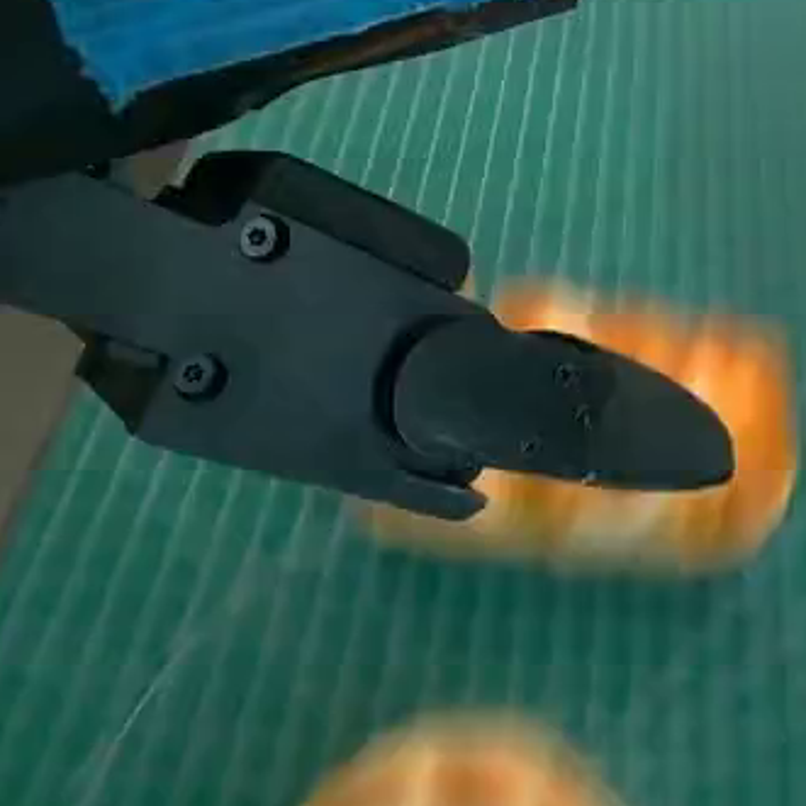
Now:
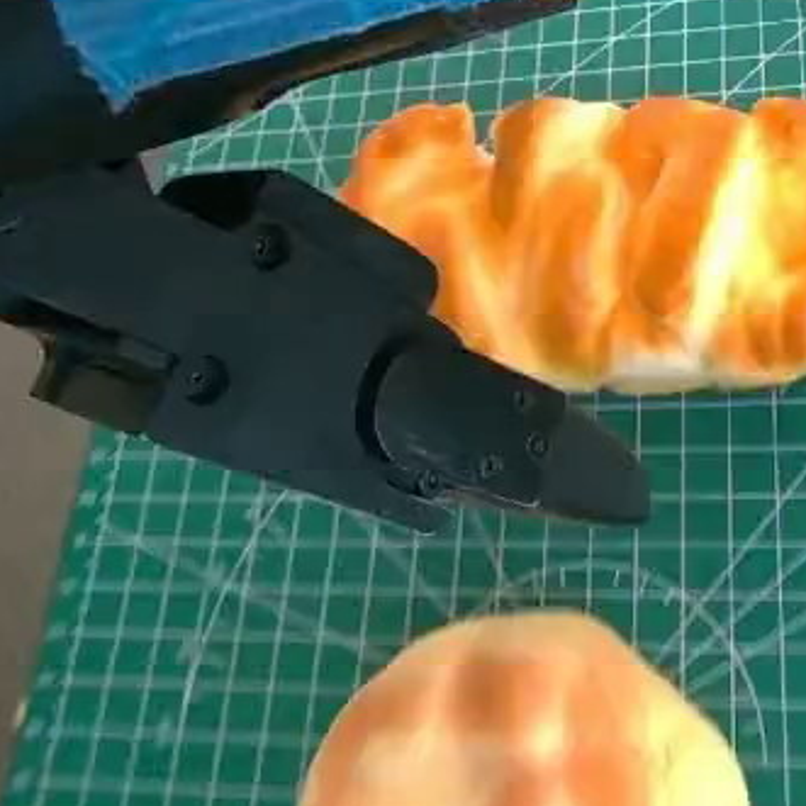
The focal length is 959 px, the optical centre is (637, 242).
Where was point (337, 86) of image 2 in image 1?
hidden
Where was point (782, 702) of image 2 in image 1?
out of view
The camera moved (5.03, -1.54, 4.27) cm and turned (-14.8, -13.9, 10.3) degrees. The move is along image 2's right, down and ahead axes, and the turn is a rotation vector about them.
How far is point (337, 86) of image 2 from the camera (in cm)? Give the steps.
Match in image 1: hidden, so can't triangulate
Estimated depth ≈ 26.3 cm
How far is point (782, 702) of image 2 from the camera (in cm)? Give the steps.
Match in image 1: out of view, so can't triangulate
Estimated depth ≈ 18.1 cm
